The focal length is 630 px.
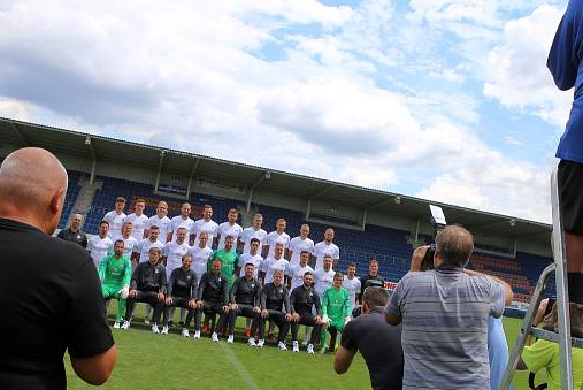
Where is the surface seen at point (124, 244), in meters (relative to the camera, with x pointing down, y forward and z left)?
(0.95, 12.30, 3.18)

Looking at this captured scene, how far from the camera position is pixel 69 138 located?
29694mm

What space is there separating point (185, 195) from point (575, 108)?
31.8m

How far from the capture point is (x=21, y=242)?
1900 mm

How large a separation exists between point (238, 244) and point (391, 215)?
1681cm

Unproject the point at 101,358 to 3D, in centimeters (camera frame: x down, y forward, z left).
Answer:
(51, 200, 59)

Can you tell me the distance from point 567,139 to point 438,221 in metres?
2.01

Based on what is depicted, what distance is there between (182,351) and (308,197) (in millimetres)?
24498

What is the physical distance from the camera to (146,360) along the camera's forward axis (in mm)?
8662

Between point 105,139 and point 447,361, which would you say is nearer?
point 447,361

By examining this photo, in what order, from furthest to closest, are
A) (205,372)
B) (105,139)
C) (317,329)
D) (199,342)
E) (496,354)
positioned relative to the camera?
(105,139)
(317,329)
(199,342)
(205,372)
(496,354)

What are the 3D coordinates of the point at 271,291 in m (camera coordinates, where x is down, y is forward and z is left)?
(1.93, 12.62, 0.38)

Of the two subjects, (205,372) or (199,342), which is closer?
(205,372)

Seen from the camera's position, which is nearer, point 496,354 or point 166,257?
point 496,354

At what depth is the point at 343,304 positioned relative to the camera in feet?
41.3

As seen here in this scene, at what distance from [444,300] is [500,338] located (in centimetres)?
96

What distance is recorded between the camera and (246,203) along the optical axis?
33949mm

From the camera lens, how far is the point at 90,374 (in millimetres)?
2028

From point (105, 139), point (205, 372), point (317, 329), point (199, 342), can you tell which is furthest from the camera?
point (105, 139)

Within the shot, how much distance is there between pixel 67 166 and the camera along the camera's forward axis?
32.9 meters

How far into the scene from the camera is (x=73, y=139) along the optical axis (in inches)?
1177

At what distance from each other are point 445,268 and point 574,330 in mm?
970

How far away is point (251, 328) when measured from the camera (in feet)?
42.1
